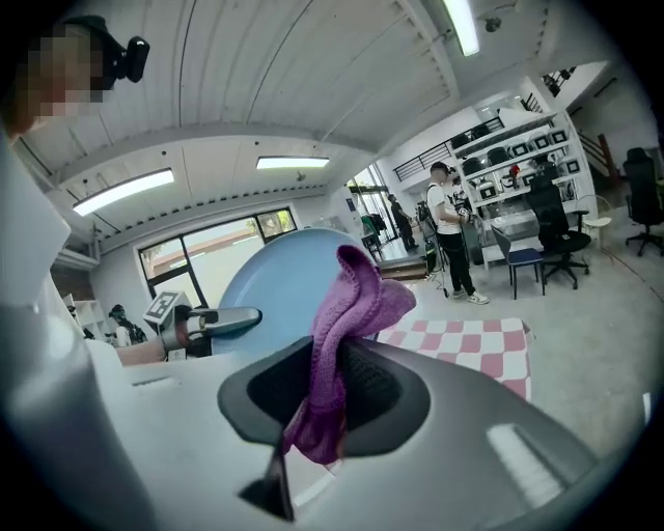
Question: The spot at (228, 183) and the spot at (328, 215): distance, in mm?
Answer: 2663mm

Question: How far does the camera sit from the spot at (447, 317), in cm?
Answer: 147cm

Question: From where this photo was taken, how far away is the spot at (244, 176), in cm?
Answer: 247cm

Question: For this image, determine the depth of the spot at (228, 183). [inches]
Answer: 95in

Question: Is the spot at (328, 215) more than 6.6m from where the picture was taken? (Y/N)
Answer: N

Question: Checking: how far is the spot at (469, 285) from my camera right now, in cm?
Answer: 150cm

